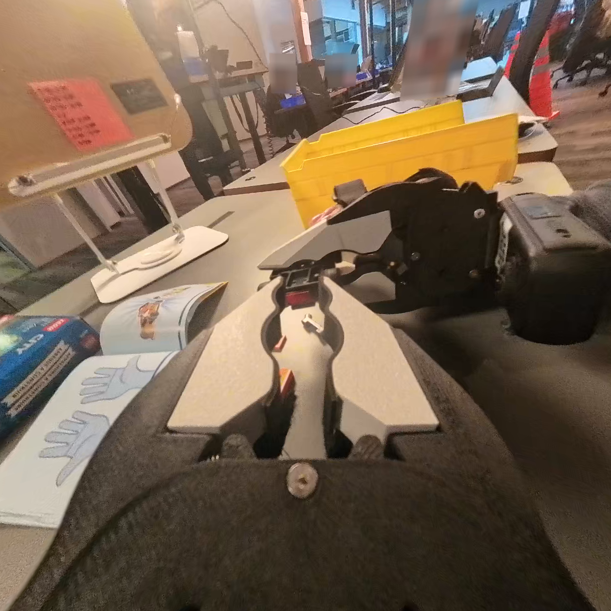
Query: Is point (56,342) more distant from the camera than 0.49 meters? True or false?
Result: False
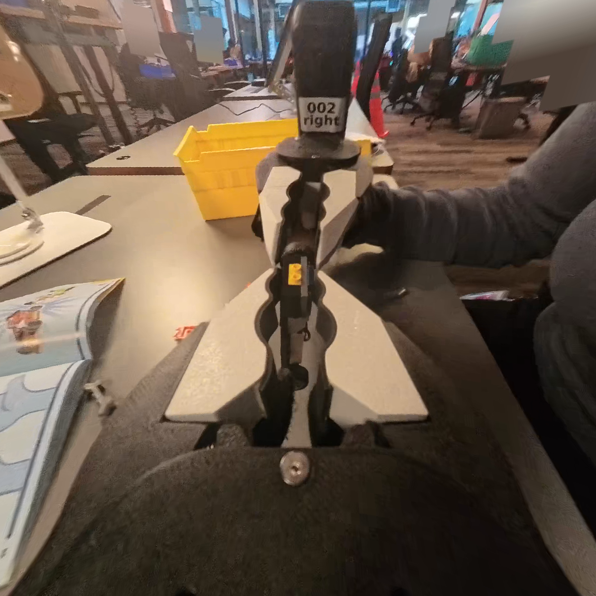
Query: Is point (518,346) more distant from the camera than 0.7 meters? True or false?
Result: False
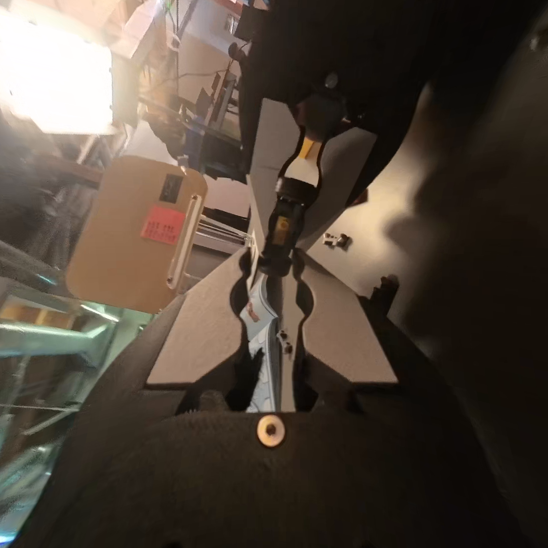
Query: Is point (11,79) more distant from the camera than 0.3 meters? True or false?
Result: True
